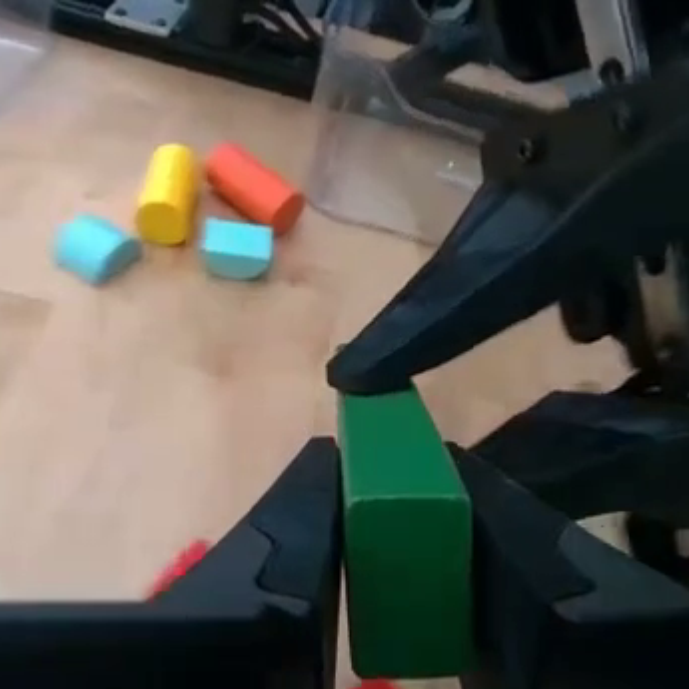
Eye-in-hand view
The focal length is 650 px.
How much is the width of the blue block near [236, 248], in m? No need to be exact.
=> 0.04 metres
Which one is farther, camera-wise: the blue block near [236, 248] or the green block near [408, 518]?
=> The blue block
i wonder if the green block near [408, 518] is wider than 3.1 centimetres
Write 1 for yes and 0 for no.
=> 0
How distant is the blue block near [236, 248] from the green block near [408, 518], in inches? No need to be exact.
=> 11 inches
